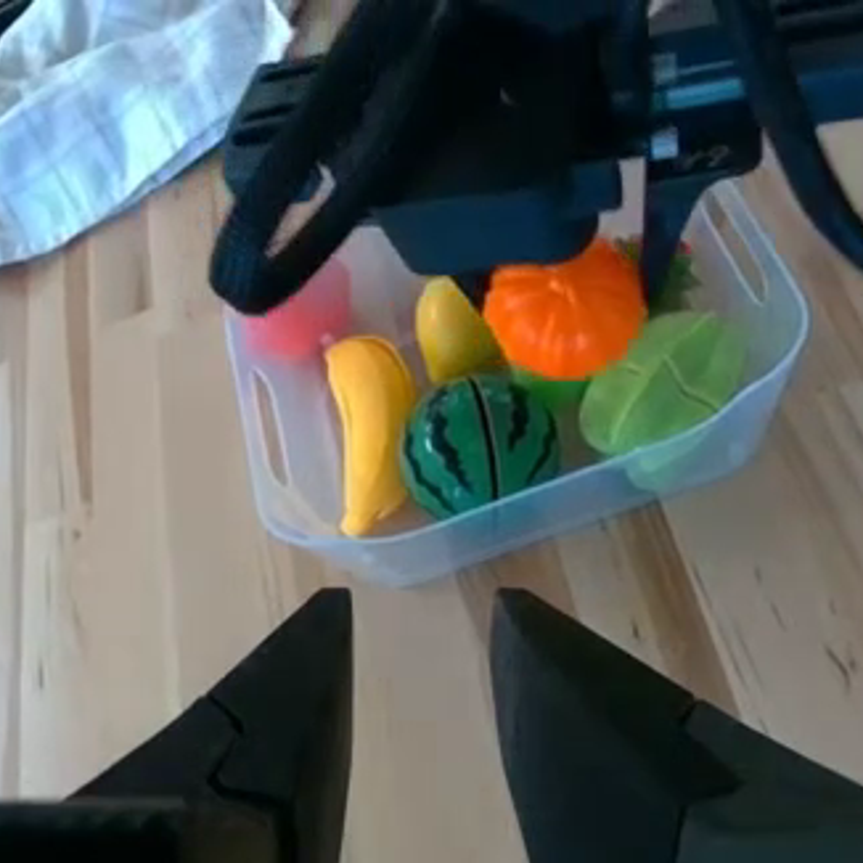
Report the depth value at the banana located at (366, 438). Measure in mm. about 350 mm
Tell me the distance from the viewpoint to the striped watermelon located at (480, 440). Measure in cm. about 32.5 cm
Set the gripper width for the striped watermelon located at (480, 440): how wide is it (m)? about 0.061 m
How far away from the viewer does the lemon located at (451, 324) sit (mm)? about 359 mm
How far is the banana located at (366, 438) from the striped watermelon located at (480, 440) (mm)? about 50 mm
